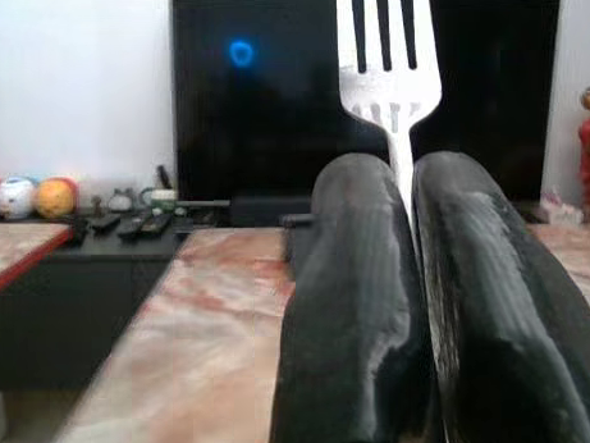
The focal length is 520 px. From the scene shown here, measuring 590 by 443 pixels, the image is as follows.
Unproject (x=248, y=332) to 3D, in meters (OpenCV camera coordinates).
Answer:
(-0.044, 0.104, 0.502)

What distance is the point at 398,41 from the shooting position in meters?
0.132

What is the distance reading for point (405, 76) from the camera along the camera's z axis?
0.397ft

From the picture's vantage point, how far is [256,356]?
18.05 inches

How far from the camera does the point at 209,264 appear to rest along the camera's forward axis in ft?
2.262

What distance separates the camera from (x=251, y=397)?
401 mm

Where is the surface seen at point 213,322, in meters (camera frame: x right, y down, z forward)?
(-0.081, 0.098, 0.525)

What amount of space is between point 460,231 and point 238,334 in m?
0.448

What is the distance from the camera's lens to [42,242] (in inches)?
30.72

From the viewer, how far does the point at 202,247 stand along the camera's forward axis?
2.479ft

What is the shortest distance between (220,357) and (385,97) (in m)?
0.377

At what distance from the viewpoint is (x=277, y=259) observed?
71.3cm

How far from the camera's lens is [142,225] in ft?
4.564

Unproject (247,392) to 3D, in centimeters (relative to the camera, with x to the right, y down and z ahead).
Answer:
(-3.6, 13.0, 40.7)

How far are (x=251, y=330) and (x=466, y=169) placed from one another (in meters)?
0.437

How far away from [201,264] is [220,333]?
7.97 inches

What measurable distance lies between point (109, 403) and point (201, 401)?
66mm
